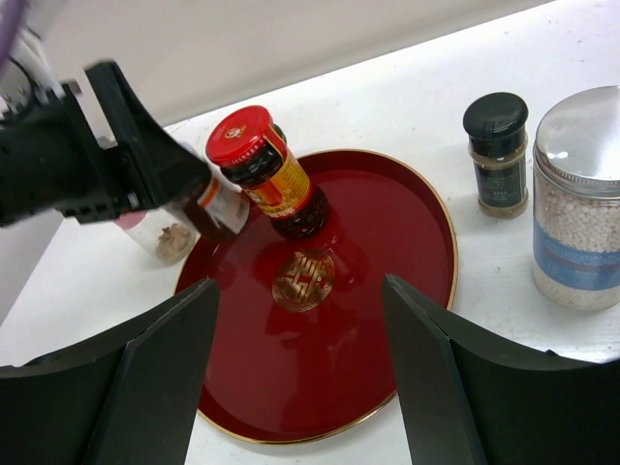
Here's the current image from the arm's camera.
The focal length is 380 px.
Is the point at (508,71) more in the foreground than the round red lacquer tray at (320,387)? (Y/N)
N
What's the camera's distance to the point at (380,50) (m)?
0.558 meters
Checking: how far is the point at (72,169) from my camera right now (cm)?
23.8 centimeters
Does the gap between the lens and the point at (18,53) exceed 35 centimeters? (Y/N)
N
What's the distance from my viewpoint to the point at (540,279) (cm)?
27.0 centimeters
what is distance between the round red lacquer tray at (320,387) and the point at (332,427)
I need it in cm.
3.9 centimeters
